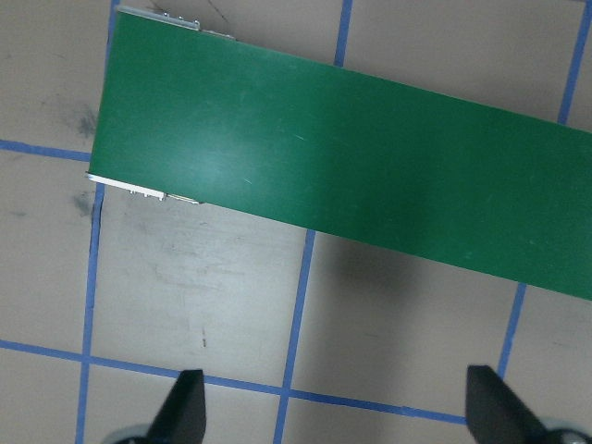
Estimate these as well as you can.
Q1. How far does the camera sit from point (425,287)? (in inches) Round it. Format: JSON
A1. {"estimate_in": 19}

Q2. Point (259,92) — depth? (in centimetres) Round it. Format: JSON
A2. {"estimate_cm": 39}

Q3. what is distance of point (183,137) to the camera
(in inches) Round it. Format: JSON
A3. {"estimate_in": 16}

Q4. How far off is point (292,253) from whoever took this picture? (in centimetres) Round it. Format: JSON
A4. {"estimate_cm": 48}

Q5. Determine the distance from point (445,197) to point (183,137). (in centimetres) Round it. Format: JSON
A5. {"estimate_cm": 25}

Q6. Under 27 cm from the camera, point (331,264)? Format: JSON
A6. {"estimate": false}

